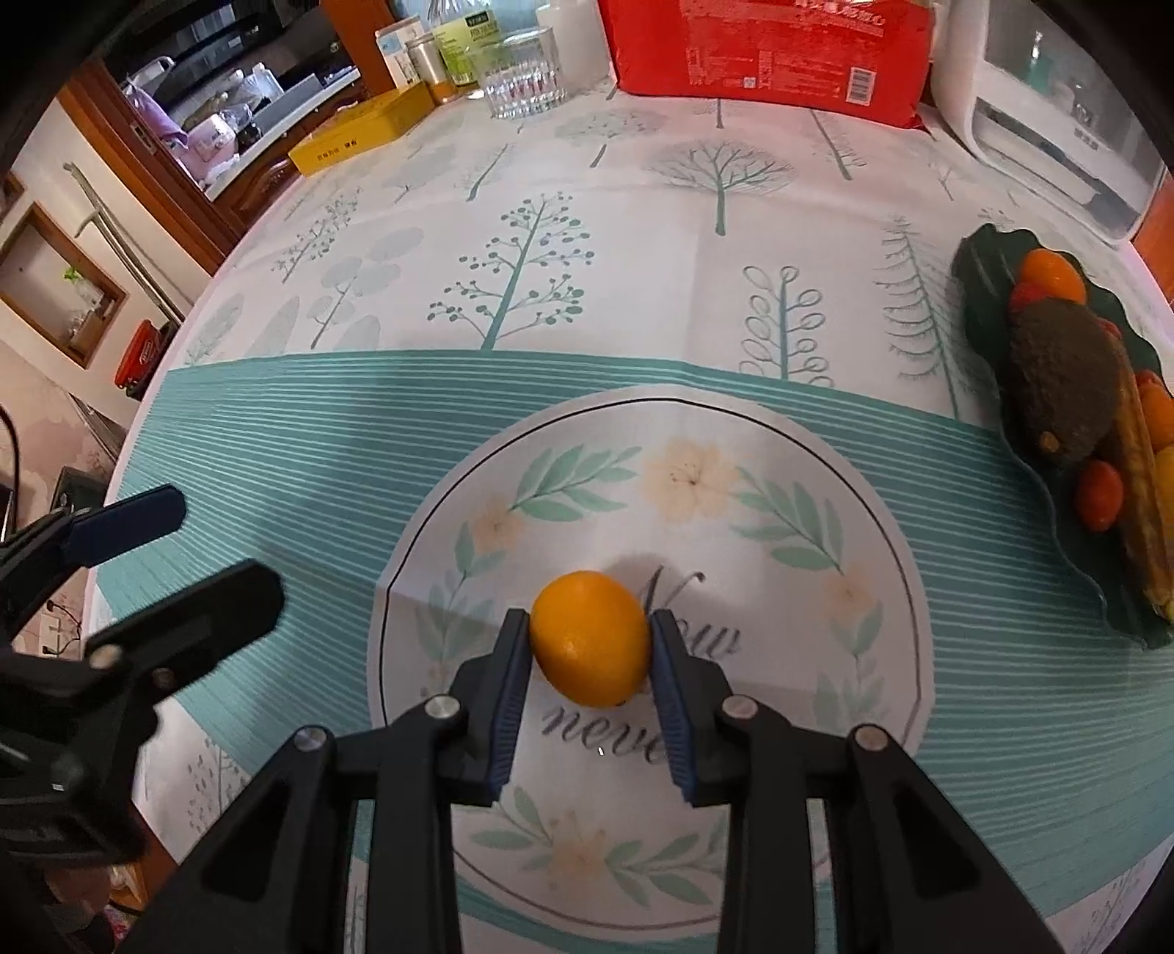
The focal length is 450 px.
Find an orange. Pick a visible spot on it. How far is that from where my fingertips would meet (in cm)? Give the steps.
Where the fingertips would meet: pixel (592, 628), depth ≈ 12.9 cm
Orange: pixel (588, 627), depth ≈ 10.7 cm
Forward = object depth - fingertip depth = 10.7 - 12.9 = -2.2 cm
Right of the fingertips ≈ -0.1 cm
Down from the fingertips ≈ -0.7 cm
Distance = √(forward² + right² + down²) = √((-2.2)² + (-0.1)² + (-0.7)²) = 2.3 cm
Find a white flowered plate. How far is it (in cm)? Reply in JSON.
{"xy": [789, 577], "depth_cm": 13.5}
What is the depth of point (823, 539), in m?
0.14
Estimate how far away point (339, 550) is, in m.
0.17
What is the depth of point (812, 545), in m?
0.14
